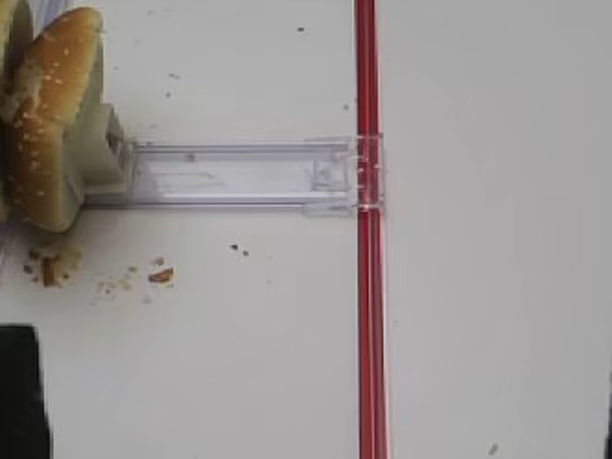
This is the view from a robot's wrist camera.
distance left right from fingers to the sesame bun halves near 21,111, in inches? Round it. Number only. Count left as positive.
4
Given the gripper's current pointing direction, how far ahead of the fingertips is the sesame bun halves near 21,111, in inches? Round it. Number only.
9
